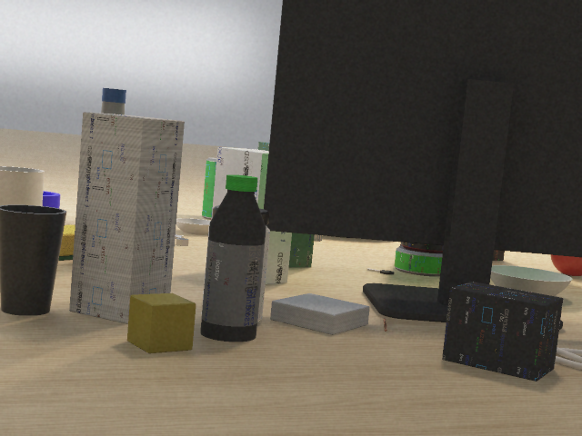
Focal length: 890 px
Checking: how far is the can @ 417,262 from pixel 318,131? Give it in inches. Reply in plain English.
Estimated: 14.1 inches.
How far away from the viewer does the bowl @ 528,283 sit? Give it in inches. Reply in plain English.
47.1 inches from the camera.
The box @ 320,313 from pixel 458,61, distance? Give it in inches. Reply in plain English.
They're about 14.4 inches apart.
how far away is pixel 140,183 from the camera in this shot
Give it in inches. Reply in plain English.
It's roughly 33.9 inches from the lens.
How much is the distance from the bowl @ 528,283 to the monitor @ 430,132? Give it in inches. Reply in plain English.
10.7 inches
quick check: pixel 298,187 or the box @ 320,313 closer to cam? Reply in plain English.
The box @ 320,313 is the nearer one.
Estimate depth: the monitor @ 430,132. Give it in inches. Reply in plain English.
About 42.4 inches from the camera.
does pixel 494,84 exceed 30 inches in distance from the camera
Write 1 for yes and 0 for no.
1
